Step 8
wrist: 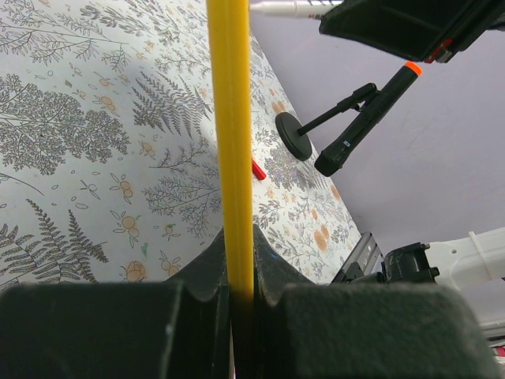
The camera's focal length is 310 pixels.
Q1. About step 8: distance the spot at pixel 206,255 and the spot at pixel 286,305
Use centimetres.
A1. 6.9 cm

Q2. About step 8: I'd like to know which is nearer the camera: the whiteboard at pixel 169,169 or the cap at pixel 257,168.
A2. the whiteboard

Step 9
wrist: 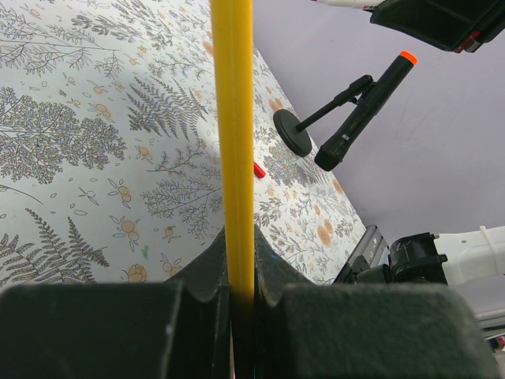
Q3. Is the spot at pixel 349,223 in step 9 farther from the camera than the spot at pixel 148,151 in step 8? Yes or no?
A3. yes

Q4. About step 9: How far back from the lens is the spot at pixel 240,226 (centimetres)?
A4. 6.9 cm

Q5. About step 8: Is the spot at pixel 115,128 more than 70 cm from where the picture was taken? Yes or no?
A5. no

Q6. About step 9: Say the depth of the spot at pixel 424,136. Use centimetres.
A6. 68.7 cm

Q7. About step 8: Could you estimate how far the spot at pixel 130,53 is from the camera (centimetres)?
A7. 37.5 cm

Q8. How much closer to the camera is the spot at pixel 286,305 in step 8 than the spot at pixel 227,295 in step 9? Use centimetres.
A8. 5.1 cm

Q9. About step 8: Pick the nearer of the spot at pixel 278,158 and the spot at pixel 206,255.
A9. the spot at pixel 206,255

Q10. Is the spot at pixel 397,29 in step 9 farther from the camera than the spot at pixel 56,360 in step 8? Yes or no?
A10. yes

